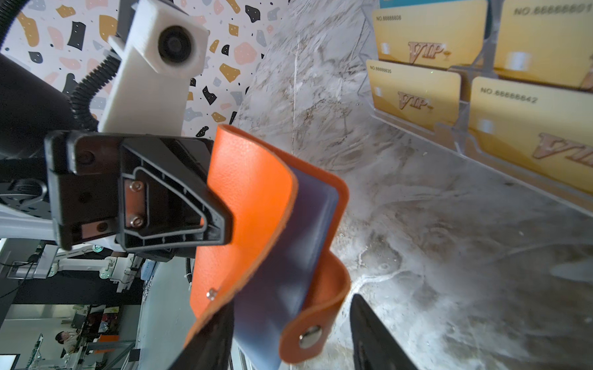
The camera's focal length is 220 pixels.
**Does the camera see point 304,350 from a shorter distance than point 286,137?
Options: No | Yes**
Yes

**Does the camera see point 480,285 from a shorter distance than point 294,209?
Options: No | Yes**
No

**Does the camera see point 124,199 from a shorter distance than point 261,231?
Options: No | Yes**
No

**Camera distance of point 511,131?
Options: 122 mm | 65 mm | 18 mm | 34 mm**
122 mm

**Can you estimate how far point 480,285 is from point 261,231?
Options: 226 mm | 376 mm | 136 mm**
136 mm

